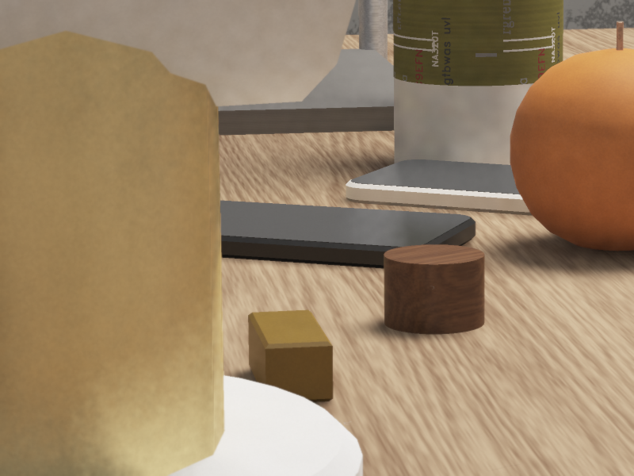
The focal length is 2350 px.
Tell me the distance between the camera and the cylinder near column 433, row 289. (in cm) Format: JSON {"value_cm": 73.4}
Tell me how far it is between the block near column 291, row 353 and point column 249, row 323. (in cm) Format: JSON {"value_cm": 4.1}
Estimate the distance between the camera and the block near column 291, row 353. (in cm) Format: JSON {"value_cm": 65.3}
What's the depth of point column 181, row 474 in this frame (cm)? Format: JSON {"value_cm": 46.9}
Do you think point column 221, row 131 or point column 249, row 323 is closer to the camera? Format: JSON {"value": "point column 249, row 323"}
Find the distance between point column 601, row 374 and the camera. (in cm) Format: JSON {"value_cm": 68.5}
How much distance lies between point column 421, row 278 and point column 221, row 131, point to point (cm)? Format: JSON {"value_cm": 43.7}
